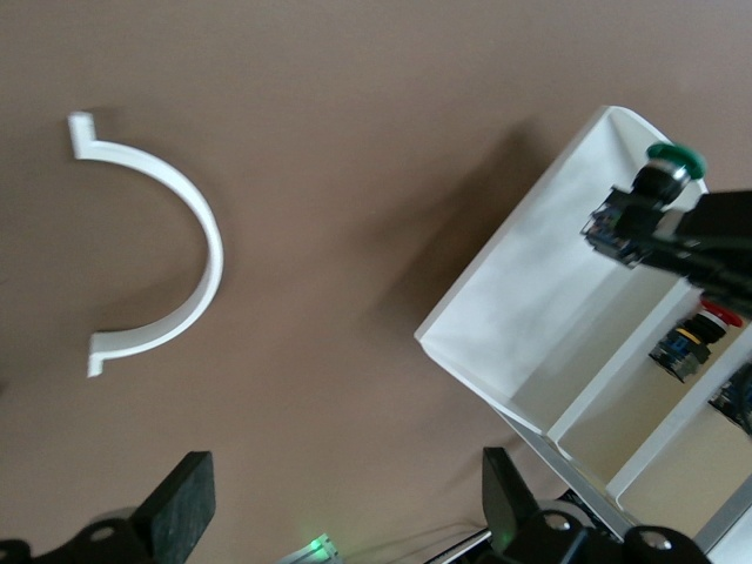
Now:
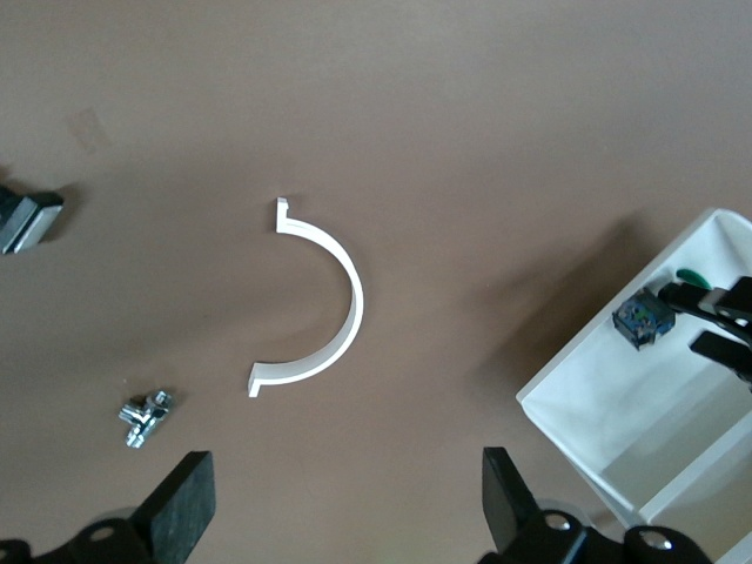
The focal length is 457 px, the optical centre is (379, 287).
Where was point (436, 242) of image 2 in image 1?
[304, 164]
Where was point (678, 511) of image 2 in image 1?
[582, 426]
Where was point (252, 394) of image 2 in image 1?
[93, 372]
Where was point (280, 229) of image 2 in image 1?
[86, 155]
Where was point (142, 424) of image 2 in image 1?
out of view
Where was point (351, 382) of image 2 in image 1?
[225, 342]
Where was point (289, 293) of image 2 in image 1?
[121, 241]
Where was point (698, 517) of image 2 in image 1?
[601, 431]
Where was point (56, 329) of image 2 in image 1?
out of view
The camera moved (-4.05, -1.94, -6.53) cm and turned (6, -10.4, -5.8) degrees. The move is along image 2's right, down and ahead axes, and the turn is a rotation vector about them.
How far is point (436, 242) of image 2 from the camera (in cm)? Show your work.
Same point in image 1: (304, 164)
Lens distortion: small
Corrected for the turn = (304, 164) rotated by (-6, 10.4, 5.8) degrees = (398, 213)
Shift in x = 398 − 436 = -38 px
Pixels from centre = 398 − 379 = 19 px
Depth = (focal length × move right − pixels from centre × move ahead) / shift = (457 × (-4.05) − 19 × (-6.53)) / (-38) = (-1850.85 − (-124.07)) / (-38) = -1726.78 / (-38) = 45.4 cm
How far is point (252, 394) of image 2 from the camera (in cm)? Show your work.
Same point in image 1: (93, 372)
Lens distortion: small
Corrected for the turn = (93, 372) rotated by (-6, 10.4, 5.8) degrees = (184, 389)
Shift in x = 184 − 252 = -68 px
Pixels from centre = 184 − 379 = -195 px
Depth = (focal length × move right − pixels from centre × move ahead) / shift = (457 × (-4.05) − (-195) × (-6.53)) / (-68) = (-1850.85 − 1273.35) / (-68) = -3124.2 / (-68) = 45.9 cm
